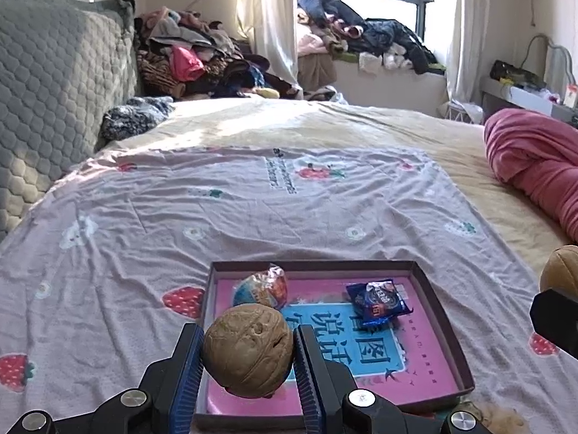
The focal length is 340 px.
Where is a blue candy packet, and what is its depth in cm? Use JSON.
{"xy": [379, 301], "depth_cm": 40.8}
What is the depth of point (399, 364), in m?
0.36
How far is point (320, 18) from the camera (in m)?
2.30
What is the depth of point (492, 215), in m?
0.65
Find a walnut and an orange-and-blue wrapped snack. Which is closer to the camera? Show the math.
Walnut: at (247, 350), depth ≈ 10.3 cm
Orange-and-blue wrapped snack: at (264, 287), depth ≈ 39.9 cm
Compare the depths: 10.3 < 39.9
Closer: walnut
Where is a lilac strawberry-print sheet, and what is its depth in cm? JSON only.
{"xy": [147, 265], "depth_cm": 49.8}
